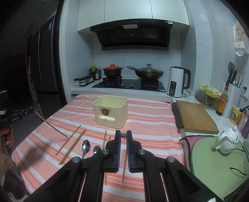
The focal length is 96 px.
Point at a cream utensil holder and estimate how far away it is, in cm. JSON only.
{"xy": [110, 112], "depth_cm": 43.9}
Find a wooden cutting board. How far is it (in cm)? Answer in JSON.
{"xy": [196, 116], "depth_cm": 40.0}
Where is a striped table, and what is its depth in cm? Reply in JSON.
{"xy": [147, 118], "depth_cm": 54.8}
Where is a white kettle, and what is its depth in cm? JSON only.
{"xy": [176, 83], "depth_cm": 63.3}
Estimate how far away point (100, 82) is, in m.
1.18
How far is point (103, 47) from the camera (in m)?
1.08
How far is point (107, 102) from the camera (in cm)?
56.4
